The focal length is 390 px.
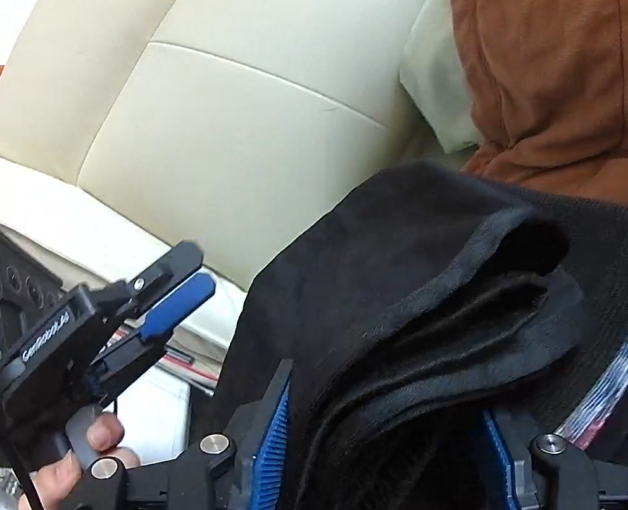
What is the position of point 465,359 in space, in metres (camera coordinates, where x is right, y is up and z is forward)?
(0.035, -0.025, 0.087)

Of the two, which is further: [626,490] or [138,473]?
[138,473]

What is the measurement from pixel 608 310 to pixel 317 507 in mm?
100

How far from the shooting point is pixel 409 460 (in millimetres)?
91

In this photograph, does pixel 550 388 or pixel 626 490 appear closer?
pixel 626 490

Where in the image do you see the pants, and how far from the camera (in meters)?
(451,324), 0.093 meters

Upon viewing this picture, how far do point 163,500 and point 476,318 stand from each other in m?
0.09

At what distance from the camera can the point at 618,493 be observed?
0.176ft

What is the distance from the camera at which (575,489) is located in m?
0.06

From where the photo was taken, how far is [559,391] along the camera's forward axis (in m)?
0.09

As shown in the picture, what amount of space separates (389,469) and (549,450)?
4.3 cm

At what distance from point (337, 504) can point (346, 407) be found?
1.38 inches

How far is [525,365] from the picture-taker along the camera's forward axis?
84mm

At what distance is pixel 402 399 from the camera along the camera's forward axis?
8.3 centimetres

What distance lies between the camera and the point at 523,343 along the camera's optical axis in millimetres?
87

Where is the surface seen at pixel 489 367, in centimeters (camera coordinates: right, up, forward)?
(4.1, -2.7, 8.5)

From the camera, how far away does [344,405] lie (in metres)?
0.09
